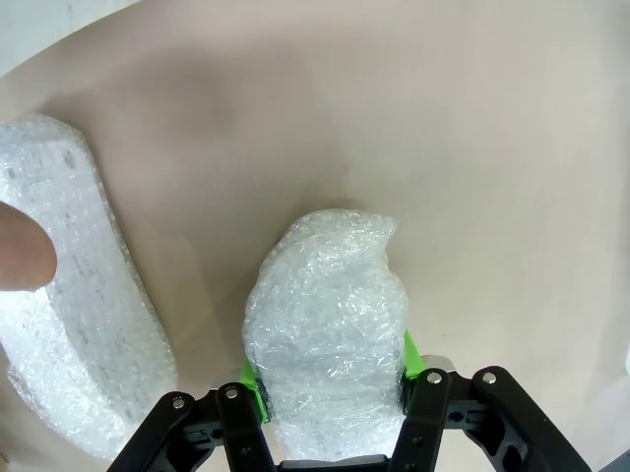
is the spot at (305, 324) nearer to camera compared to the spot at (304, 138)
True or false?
True
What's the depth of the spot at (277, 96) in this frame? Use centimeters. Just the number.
15.9
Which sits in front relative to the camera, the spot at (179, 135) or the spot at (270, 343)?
spot at (270, 343)
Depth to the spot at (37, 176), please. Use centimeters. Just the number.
11.0
